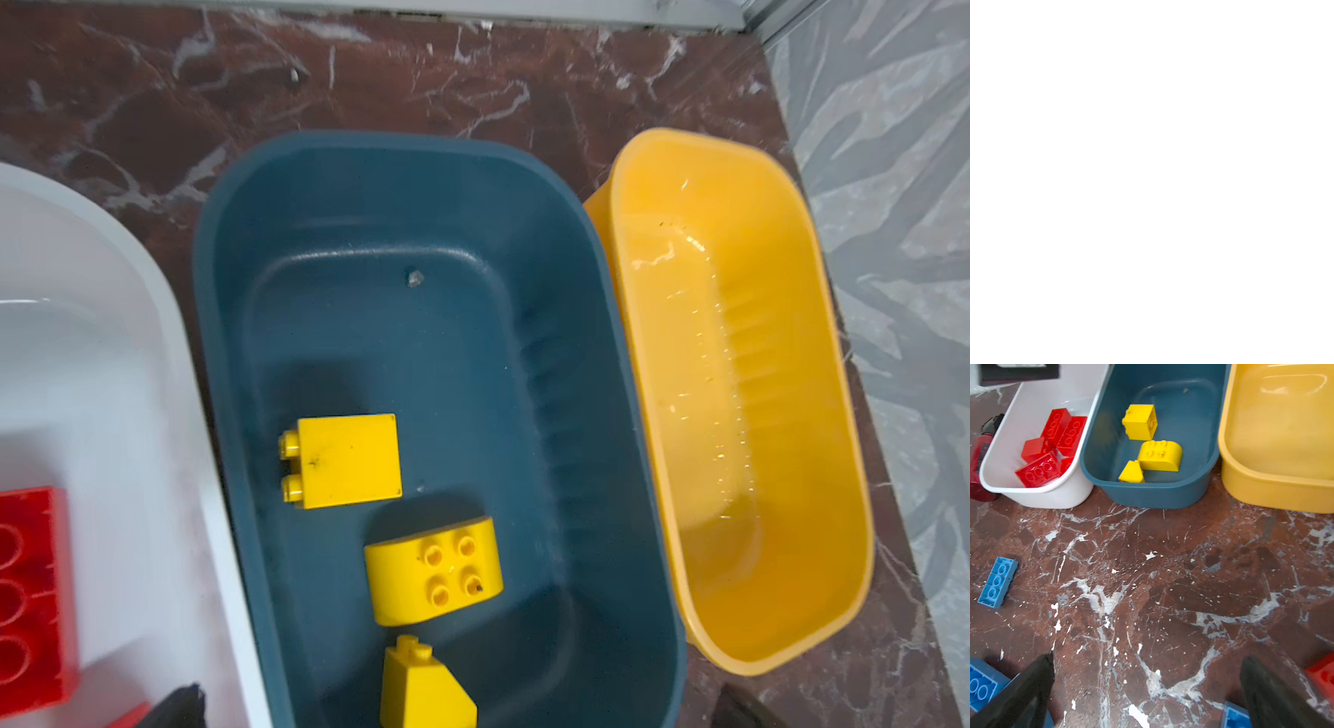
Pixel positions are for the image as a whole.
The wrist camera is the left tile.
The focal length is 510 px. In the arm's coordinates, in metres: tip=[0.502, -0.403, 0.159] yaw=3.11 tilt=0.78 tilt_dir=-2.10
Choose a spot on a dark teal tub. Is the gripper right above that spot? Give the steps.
Dark teal tub: at (560, 367)
Going straight down, the gripper lands at: (313, 618)
Offset right in the image ≈ 0.108 m
Offset up in the image ≈ 0.106 m
Image right, in the arm's axes = (cos(yaw), sin(yaw)) = (cos(3.11), sin(3.11)) = (-1.000, 0.032)
Image up, in the arm's axes = (-sin(yaw), cos(yaw)) = (-0.032, -1.000)
Move = offset right * image right + offset up * image up = 0.108 * (-1.000, 0.032) + 0.106 * (-0.032, -1.000) = (-0.111, -0.103) m
Target = tip + move = (0.502, -0.403) + (-0.111, -0.103) = (0.391, -0.506) m
Length of the move = sqrt((-0.111)^2 + (-0.103)^2) = 0.151 m
Lined up (within 0.02 m)? 0.151 >= 0.02, so no
